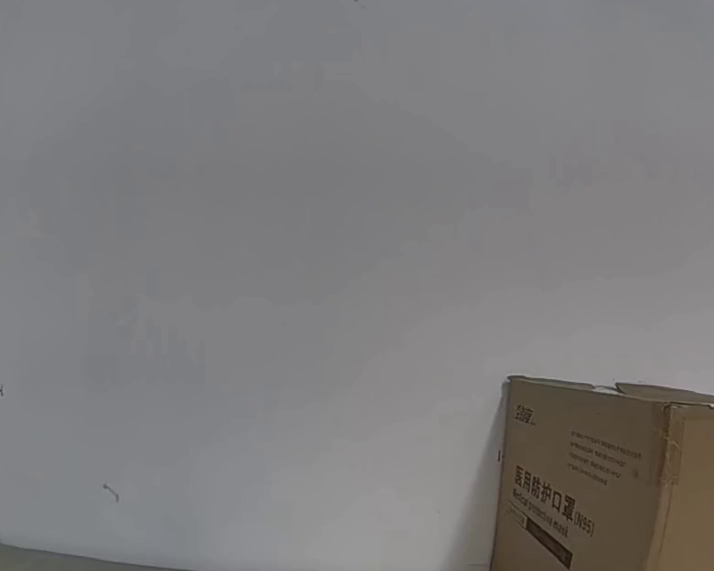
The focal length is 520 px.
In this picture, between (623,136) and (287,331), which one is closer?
(287,331)

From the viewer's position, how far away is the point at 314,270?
3.862ft

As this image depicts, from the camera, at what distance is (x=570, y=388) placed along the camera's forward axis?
0.85 metres

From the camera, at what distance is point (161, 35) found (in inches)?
48.64

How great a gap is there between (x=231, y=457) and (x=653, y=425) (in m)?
0.88

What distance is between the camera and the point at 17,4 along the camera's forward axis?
122.7 centimetres

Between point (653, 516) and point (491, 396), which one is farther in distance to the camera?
point (491, 396)

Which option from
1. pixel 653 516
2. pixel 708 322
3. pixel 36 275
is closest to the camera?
pixel 653 516

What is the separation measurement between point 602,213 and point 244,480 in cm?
109.8

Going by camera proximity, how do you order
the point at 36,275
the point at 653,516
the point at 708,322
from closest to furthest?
1. the point at 653,516
2. the point at 36,275
3. the point at 708,322

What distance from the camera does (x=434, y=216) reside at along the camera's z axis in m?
1.21

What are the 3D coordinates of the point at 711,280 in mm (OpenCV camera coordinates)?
(991, -56, 1256)

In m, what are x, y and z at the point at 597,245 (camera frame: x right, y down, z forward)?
(0.604, -0.119, 1.236)

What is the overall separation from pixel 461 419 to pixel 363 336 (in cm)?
29.8

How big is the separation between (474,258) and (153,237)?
75.2 centimetres

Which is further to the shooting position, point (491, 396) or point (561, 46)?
point (561, 46)

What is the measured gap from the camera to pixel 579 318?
1.21 m

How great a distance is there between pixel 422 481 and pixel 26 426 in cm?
98.4

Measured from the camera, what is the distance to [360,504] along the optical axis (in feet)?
3.65

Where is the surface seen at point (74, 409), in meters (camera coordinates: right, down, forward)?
(-0.676, 0.277, 1.094)

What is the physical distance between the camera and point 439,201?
1218 millimetres

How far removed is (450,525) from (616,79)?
50.31 inches

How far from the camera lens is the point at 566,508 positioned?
2.583 ft
